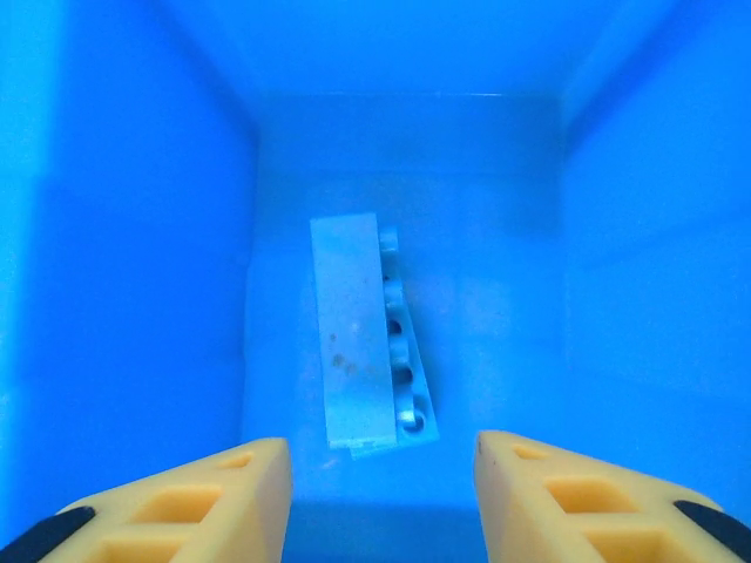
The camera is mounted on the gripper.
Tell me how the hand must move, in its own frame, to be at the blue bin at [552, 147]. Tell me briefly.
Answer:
Head 70 mm right, 43 mm up and 120 mm forward.
